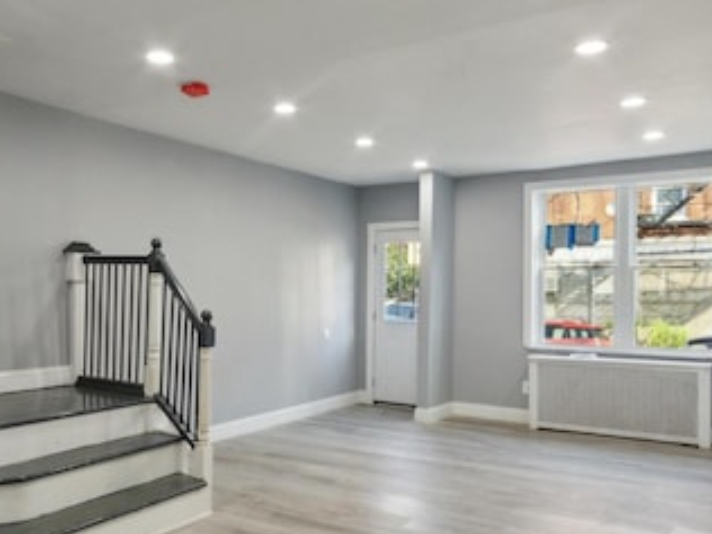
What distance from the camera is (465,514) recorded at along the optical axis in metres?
4.19

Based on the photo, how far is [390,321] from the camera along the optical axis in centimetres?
809

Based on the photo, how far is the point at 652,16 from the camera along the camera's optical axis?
10.7ft

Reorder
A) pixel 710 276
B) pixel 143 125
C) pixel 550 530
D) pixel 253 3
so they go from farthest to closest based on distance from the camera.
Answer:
pixel 710 276
pixel 143 125
pixel 550 530
pixel 253 3

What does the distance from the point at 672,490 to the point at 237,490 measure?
2.98 meters

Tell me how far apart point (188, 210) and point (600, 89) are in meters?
3.26

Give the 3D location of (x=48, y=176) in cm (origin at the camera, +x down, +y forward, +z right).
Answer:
(-62, 454, -211)

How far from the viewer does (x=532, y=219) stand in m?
7.27

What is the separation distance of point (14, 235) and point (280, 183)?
303cm

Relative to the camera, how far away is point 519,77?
4158 millimetres

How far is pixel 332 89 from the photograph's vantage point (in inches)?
171

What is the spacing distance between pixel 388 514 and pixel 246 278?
9.46 ft

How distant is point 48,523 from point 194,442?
1.09 m

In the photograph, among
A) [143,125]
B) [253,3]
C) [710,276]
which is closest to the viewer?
[253,3]

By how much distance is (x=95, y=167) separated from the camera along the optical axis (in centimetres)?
490

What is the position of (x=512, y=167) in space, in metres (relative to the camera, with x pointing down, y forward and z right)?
(-0.99, 7.12, 1.55)

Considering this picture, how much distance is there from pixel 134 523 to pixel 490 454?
323 cm

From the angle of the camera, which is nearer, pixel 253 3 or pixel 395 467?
pixel 253 3

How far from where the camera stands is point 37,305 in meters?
4.38

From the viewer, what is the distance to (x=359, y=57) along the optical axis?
3780 mm

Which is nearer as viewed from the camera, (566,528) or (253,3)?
(253,3)

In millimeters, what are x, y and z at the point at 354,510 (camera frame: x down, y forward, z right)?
(1501, 4201, -20)
